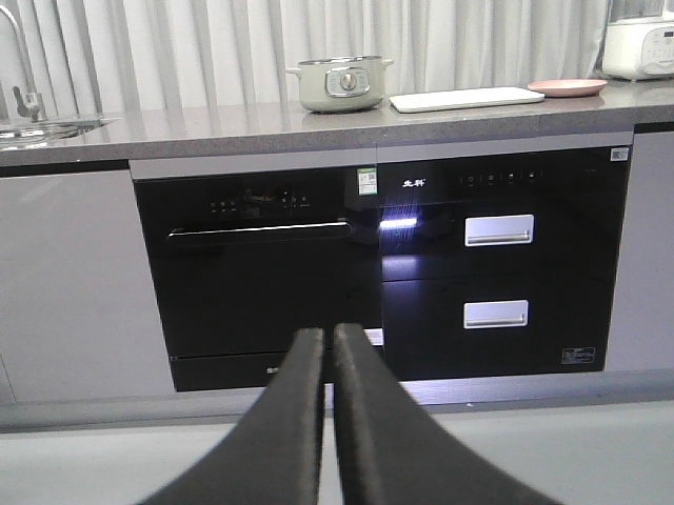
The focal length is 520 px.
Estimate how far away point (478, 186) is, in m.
1.254
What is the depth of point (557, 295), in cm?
135.3
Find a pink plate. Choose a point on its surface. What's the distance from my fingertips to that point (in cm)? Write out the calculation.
Where the fingertips would meet: pixel (325, 359), depth ≈ 12.0 cm
Pink plate: pixel (562, 86), depth ≈ 146.7 cm
Forward = object depth − fingertip depth = 146.7 − 12.0 = 134.7 cm
Right of the fingertips ≈ 66.6 cm
Down from the fingertips ≈ -43.1 cm
Distance = √(forward² + right² + down²) = √(134.7² + 66.6² + (-43.1)²) = 156.3 cm
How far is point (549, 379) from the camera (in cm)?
144.9
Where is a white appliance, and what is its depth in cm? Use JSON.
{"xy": [639, 31], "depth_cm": 151.9}
